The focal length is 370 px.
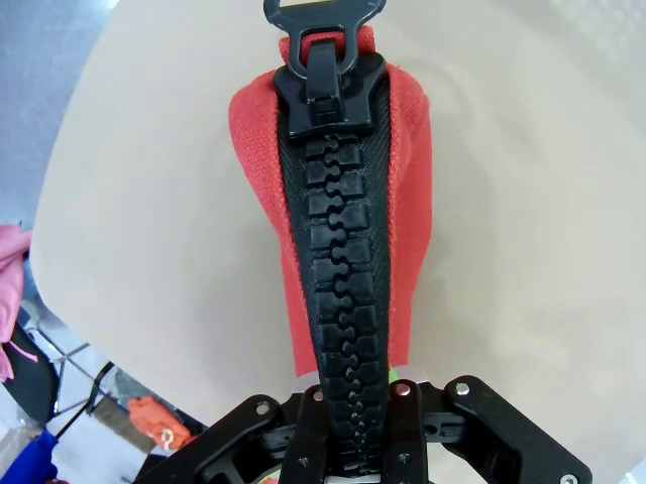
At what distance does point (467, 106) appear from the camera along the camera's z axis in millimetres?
165

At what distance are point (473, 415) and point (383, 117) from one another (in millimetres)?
86

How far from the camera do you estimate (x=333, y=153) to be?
0.269ft

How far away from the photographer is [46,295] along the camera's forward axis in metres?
0.228

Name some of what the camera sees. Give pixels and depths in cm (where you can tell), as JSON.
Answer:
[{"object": "black zipper", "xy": [338, 253], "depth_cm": 8.0}, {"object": "red pouch", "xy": [405, 201]}]

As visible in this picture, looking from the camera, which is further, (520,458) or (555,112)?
(555,112)

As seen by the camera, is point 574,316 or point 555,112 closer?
point 555,112

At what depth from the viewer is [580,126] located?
0.160 m

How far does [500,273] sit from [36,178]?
1668mm

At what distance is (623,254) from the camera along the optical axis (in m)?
0.177

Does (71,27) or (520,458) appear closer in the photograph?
(520,458)

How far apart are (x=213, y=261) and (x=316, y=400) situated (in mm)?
124

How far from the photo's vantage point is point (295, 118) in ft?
0.284

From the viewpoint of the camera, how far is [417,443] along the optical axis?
3.14 inches

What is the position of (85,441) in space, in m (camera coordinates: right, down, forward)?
(-1.437, 1.159, 1.640)

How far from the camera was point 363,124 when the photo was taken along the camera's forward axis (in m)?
0.083

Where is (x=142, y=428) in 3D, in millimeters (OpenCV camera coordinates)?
(-729, 721, 1216)

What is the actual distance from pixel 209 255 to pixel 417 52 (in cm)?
15.6
